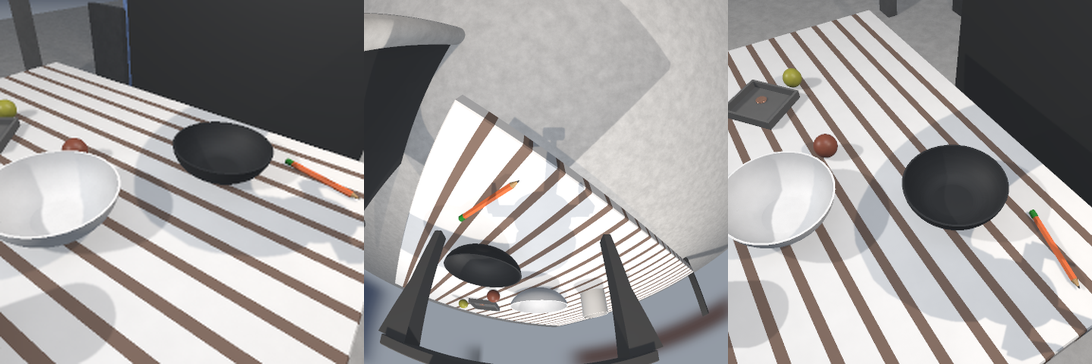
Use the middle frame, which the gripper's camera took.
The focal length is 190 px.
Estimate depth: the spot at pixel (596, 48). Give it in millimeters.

716 millimeters, roughly.

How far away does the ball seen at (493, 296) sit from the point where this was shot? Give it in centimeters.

Roughly 49.6 centimeters from the viewpoint.

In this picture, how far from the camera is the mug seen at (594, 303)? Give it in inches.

20.3 inches from the camera.

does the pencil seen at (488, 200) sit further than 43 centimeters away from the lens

no

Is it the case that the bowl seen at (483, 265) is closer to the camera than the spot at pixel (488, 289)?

yes

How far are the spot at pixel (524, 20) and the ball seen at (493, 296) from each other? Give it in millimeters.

roughly 1075 millimeters

